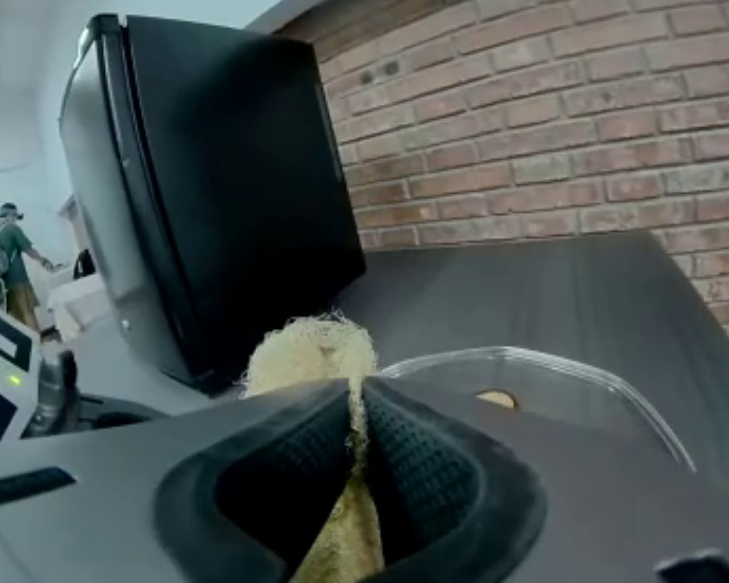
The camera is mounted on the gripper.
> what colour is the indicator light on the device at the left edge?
The indicator light is green.
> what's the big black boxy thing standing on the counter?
It looks like a mini fridge.
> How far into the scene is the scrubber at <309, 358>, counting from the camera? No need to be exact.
13 centimetres.
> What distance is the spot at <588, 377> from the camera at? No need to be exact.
27 centimetres.
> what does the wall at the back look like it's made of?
Brick and mortar.
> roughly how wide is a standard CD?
A standard CD is 12 cm in diameter.
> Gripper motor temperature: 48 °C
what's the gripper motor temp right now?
48 °C.
